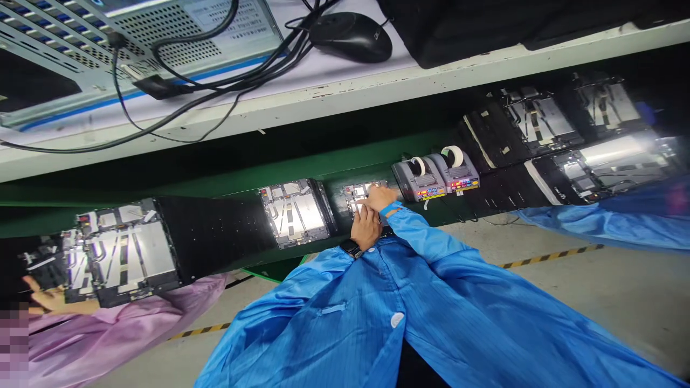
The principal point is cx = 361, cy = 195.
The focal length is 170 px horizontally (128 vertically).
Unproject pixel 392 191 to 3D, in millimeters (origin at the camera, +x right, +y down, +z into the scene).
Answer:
(88, -16, 472)

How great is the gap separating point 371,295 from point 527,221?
4.270 ft

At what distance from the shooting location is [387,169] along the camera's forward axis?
0.691m

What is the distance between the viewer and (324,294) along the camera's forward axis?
0.297 meters

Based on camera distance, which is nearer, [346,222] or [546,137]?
[546,137]

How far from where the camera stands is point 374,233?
47.3 cm

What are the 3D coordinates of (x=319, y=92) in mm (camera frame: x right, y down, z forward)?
(-59, -198, 244)

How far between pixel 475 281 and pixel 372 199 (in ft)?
0.961

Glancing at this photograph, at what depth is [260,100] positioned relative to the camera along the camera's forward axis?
0.804 feet

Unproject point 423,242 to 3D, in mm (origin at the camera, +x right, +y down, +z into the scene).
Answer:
(143, 139, 382)

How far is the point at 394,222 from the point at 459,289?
20.2 cm

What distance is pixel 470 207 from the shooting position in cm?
65.1

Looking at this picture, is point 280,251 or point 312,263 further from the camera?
point 280,251

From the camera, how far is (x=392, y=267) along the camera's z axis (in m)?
0.324

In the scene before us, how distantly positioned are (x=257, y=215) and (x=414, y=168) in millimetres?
635

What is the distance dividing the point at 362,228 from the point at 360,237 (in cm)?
3.8

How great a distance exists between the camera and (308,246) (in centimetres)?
66.6

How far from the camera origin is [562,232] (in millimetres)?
849

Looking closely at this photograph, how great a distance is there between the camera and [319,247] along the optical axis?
680 mm

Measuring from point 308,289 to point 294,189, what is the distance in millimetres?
327
